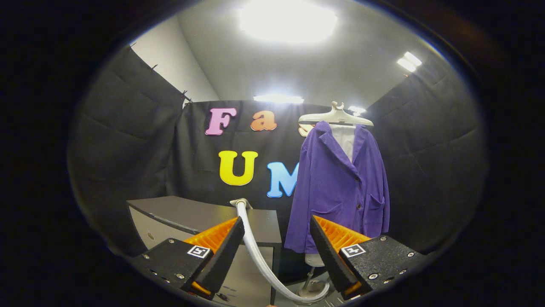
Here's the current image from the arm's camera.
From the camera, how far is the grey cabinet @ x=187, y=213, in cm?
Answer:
37 centimetres
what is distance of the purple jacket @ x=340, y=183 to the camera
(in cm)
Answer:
45 centimetres
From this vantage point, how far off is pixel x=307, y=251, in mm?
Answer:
369 millimetres
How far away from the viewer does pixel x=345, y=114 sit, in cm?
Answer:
56 centimetres
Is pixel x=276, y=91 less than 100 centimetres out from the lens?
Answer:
No
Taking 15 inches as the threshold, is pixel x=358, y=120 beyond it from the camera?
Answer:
Yes
